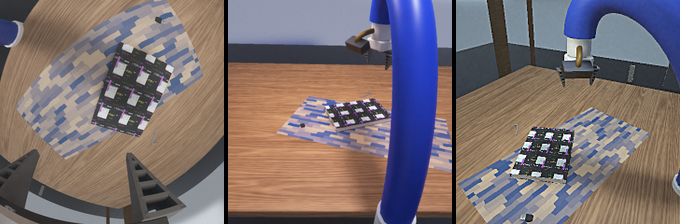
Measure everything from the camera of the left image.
**Question:** Measured from the camera, is the hex key located at (153, 137) farther than the USB stick located at (159, 20)? Reply YES or NO.
**Answer:** YES.

**Question:** From this vantage point, how far off is the book located at (131, 91)? No need to be exact. Don't use digits.
**Answer:** Twenty-nine centimetres.

**Question:** Find out if point (4, 95) is farther than 20 centimetres from the camera
Reply YES or NO.
**Answer:** YES.

